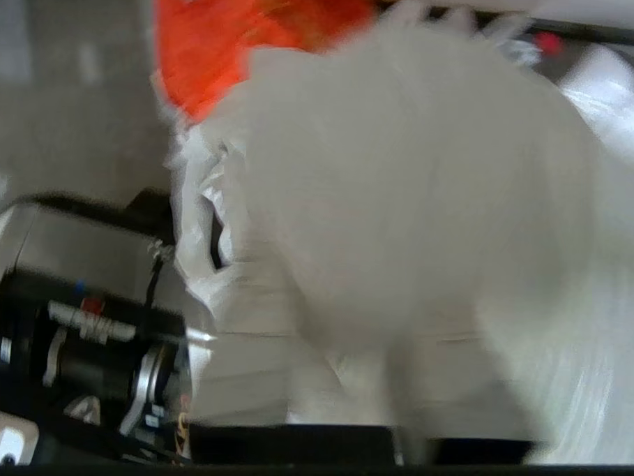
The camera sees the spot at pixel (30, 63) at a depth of 0.770 m.
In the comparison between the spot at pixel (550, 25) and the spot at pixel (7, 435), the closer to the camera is the spot at pixel (7, 435).
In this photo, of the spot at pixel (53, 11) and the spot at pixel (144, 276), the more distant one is the spot at pixel (53, 11).
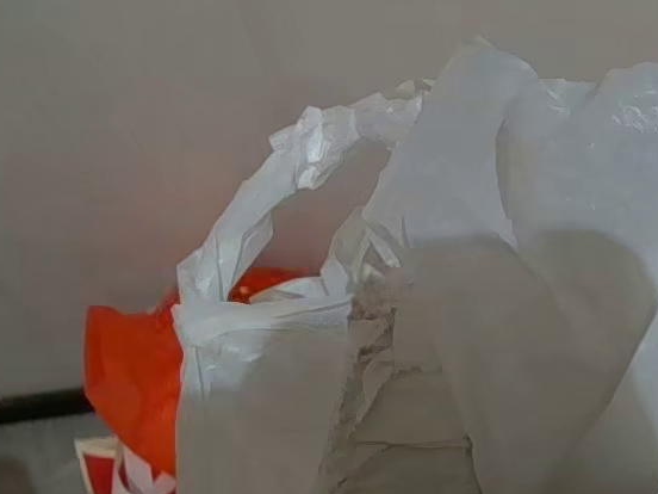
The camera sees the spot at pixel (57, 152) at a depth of 0.627 m.
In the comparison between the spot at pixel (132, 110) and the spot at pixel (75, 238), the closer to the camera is the spot at pixel (132, 110).
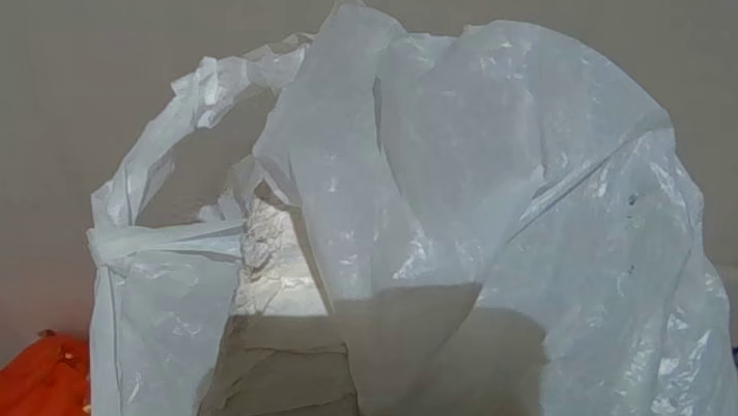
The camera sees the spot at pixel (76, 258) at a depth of 0.740 m.
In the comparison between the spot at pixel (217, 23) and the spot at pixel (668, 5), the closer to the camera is the spot at pixel (217, 23).
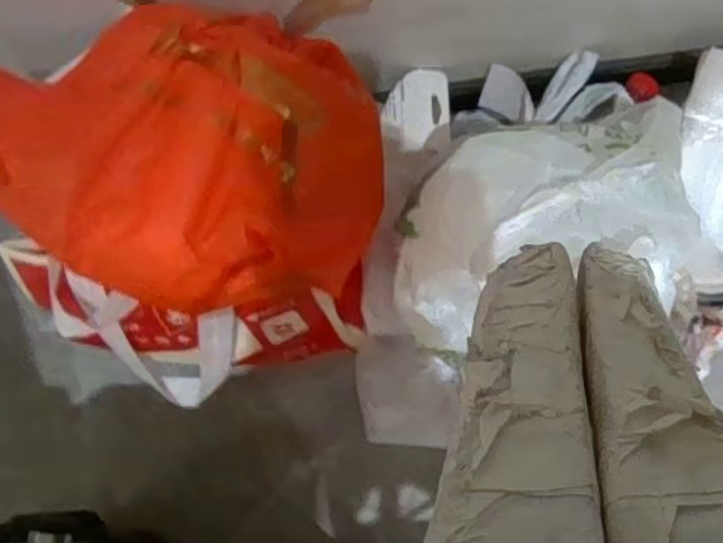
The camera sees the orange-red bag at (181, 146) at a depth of 0.521 m.
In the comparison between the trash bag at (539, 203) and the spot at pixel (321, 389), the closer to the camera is the trash bag at (539, 203).
